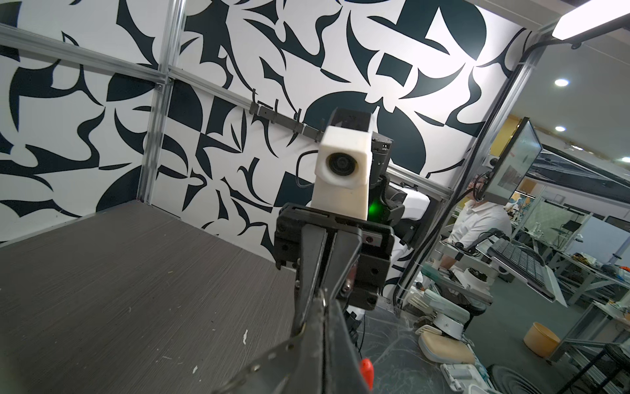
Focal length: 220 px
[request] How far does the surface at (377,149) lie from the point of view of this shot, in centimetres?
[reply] 23.0 centimetres or so.
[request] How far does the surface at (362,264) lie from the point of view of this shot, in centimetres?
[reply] 18.5 centimetres or so.
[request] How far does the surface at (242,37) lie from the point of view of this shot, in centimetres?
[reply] 69.8 centimetres or so.
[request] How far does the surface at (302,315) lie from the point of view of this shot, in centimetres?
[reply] 12.3 centimetres or so.
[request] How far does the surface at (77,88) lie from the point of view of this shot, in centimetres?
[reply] 53.8 centimetres or so.
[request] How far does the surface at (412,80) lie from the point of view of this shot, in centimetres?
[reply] 67.9 centimetres or so.
